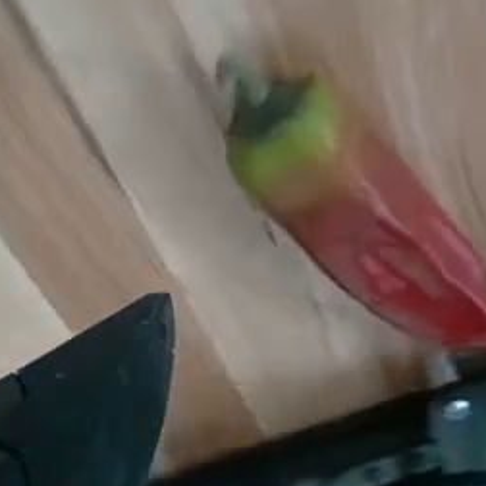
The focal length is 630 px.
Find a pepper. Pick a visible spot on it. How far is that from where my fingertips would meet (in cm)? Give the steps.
Where the fingertips would meet: pixel (360, 317), depth ≈ 10.9 cm
Pepper: pixel (336, 188), depth ≈ 17.1 cm
Ahead = object depth − fingertip depth = 17.1 − 10.9 = 6.2 cm
Right of the fingertips ≈ -0.1 cm
Down from the fingertips ≈ -2.5 cm
Total distance = √(ahead² + right² + down²) = √(6.2² + (-0.1)² + (-2.5)²) = 6.7 cm
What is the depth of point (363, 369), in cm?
26.8
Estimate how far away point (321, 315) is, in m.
0.246
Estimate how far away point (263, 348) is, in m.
0.251
